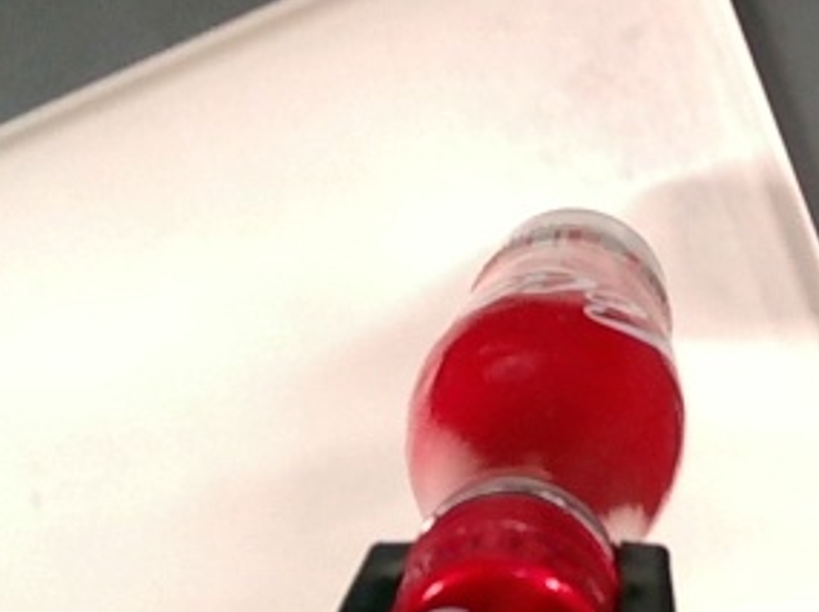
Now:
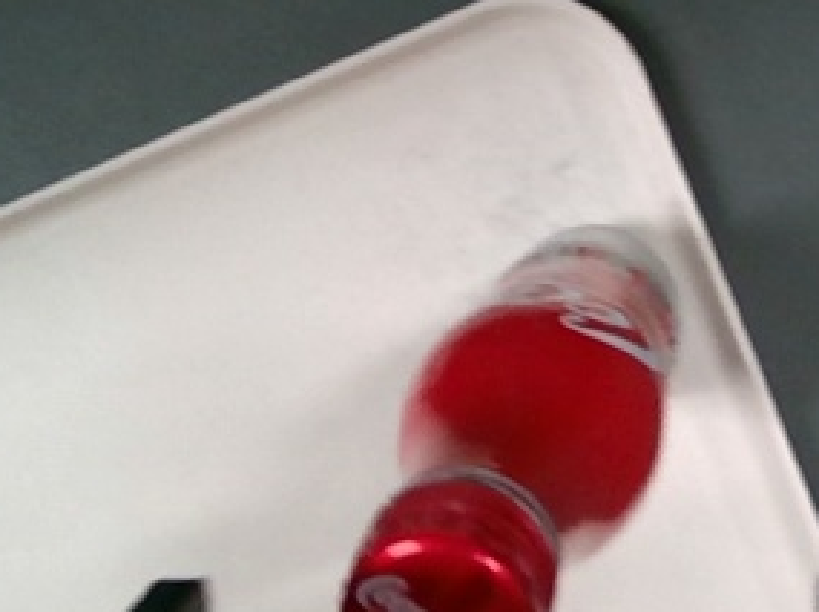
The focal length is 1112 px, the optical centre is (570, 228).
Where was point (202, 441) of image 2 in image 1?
[302, 286]
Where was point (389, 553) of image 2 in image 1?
moved
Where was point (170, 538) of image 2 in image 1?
[273, 374]
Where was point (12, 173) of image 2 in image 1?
[132, 41]
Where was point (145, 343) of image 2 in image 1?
[250, 197]
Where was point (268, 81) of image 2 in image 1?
out of view
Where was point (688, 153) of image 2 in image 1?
[750, 23]
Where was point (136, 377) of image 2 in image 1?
[243, 228]
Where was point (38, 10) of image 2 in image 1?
out of view
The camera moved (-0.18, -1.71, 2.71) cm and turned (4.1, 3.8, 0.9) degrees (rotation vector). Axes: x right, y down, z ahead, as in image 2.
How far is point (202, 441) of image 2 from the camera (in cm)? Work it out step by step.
In image 1: (302, 286)
Lens distortion: small
With the camera's turn undone = (302, 286) rotated by (-4.1, -3.8, -0.9) degrees = (222, 373)
Shift in y = 373 − 441 = -68 px
Pixels from centre = 373 − 228 = 145 px
Depth = (focal length × move down − pixels from centre × move ahead) / shift = (1112 × (-1.71) − 145 × 2.71) / (-68) = (-1901.52 − 392.95) / (-68) = -2294.47 / (-68) = 33.7 cm
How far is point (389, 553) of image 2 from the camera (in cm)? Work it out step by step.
In image 1: it moved, so can't triangulate
Depth ≈ 14.6 cm
